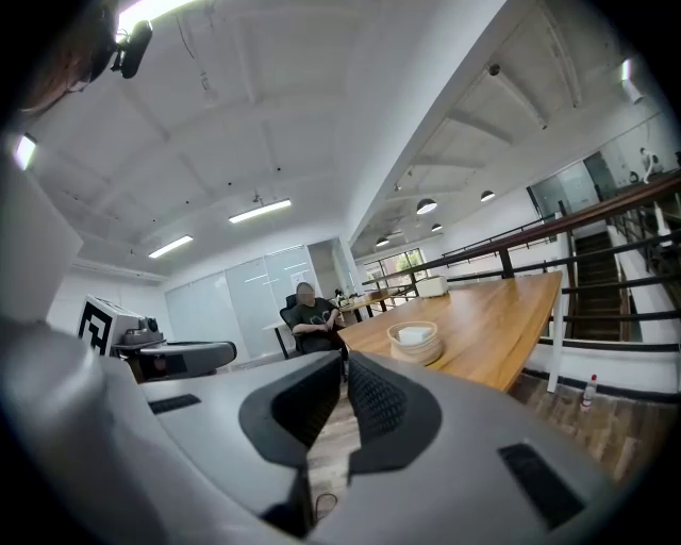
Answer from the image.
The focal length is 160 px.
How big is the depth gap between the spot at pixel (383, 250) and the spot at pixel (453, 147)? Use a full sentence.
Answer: In this image, the spot at pixel (383, 250) is behind the spot at pixel (453, 147) by roughly 11.7 ft.
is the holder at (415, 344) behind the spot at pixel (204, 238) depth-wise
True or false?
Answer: False
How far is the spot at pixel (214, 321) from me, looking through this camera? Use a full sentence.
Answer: The spot at pixel (214, 321) lies at roughly 11.3 ft from the camera.
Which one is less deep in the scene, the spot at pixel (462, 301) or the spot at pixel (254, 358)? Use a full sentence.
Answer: Between the spot at pixel (254, 358) and the spot at pixel (462, 301), the nearer to the camera turns out to be the spot at pixel (462, 301).
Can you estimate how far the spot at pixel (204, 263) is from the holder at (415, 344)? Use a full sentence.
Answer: The straight-line distance between the holder at (415, 344) and the spot at pixel (204, 263) is 16.8 ft.
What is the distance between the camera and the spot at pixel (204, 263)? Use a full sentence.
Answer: The spot at pixel (204, 263) lies at roughly 11.8 ft from the camera.
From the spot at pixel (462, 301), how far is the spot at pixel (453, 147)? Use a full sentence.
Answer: The vector from the spot at pixel (462, 301) to the spot at pixel (453, 147) has a length of 16.6 ft.
